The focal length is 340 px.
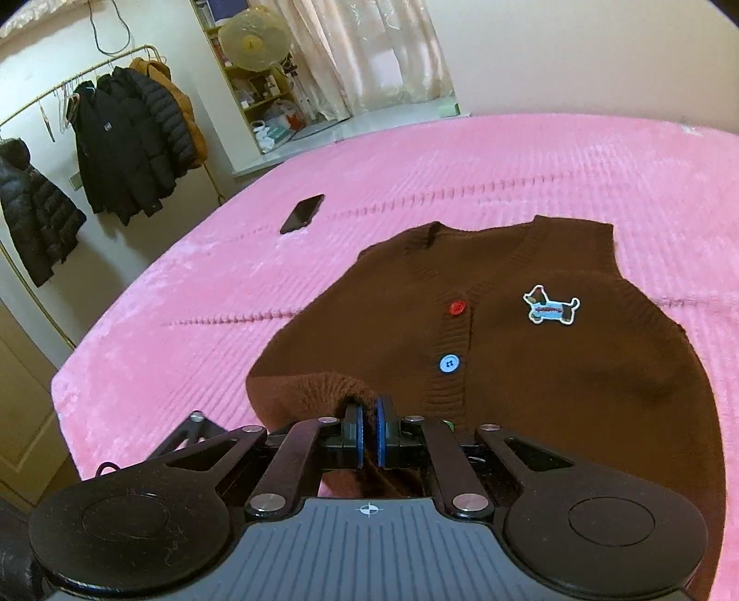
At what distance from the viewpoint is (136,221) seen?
1.409 m

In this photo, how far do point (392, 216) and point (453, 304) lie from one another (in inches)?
12.98

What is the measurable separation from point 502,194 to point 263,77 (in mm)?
2039

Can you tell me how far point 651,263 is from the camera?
316mm

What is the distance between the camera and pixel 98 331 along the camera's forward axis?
30.01 inches

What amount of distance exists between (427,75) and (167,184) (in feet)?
4.566

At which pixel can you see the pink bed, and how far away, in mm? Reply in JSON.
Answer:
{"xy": [231, 287], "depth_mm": 619}

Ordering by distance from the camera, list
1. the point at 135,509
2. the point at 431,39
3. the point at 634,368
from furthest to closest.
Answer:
the point at 431,39 → the point at 634,368 → the point at 135,509

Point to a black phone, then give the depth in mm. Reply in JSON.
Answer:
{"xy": [303, 214], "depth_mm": 768}

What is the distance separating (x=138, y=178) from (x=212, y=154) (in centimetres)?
70.1

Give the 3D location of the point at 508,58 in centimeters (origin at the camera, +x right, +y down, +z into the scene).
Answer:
(44.6, -84.8, 82.1)

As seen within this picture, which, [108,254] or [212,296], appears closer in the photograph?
[212,296]

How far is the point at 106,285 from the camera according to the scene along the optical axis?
137.8 cm

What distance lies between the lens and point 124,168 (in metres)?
0.992

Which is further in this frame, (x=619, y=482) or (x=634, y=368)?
(x=634, y=368)

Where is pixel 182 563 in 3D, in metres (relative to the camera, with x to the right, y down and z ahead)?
(-0.030, 0.039, 0.037)

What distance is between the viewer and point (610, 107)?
75.4 centimetres

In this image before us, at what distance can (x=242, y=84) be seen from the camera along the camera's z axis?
5.559ft

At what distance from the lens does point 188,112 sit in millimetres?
1089

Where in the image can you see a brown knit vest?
(531, 333)
